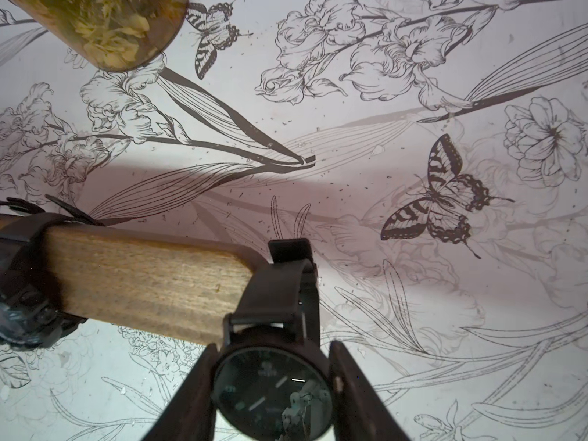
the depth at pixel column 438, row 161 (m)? Approximately 0.202m.
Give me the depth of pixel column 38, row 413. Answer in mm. Depth: 209mm.
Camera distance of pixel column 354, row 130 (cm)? 21.5cm or so.
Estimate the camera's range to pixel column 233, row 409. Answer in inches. About 3.1in from the camera.
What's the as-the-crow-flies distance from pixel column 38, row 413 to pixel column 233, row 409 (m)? Somewhere around 0.273m.
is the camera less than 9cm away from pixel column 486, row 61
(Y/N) N.
